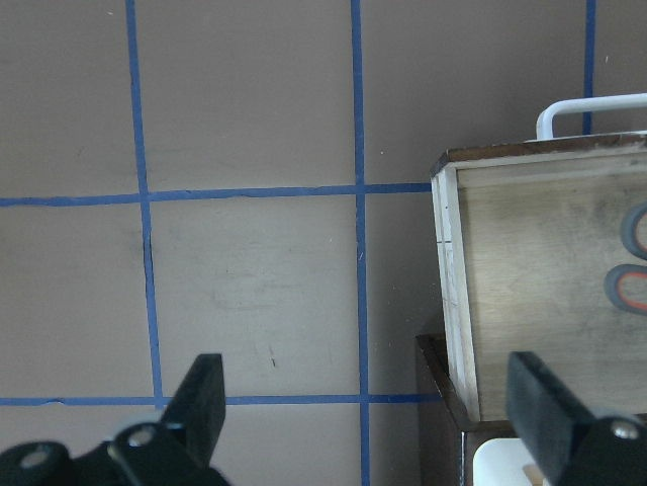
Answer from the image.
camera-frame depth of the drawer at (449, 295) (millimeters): 376
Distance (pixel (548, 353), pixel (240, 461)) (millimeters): 364
